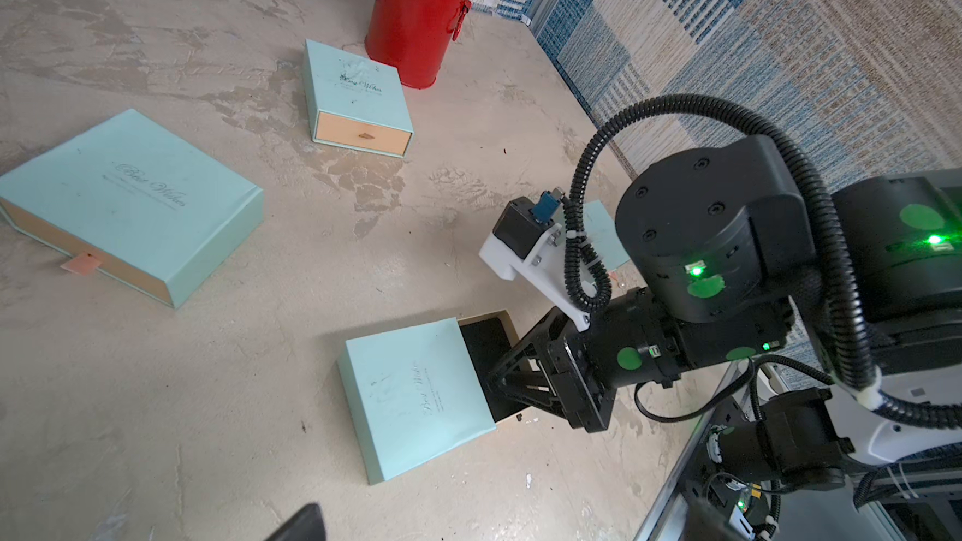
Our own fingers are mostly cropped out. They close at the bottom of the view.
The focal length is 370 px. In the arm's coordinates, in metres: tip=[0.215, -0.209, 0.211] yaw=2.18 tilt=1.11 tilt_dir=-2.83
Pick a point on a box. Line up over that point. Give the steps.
Box: at (125, 196)
Where the gripper would land: (355, 538)
Error right in the image: about -0.169 m
Error up in the image: about 0.157 m
Image right, in the arm's axes = (cos(yaw), sin(yaw)) = (cos(2.18), sin(2.18)) = (-0.572, 0.820)
Image up, in the arm's axes = (-sin(yaw), cos(yaw)) = (-0.820, -0.572)
Move = error right * image right + error up * image up = -0.169 * (-0.572, 0.820) + 0.157 * (-0.820, -0.572) = (-0.032, -0.228) m
New position = tip + move = (0.215, -0.209) + (-0.032, -0.228) = (0.183, -0.437) m
Distance to move = sqrt((-0.032)^2 + (-0.228)^2) = 0.230 m
Already lined up (within 0.02 m)? 0.230 >= 0.02, so no
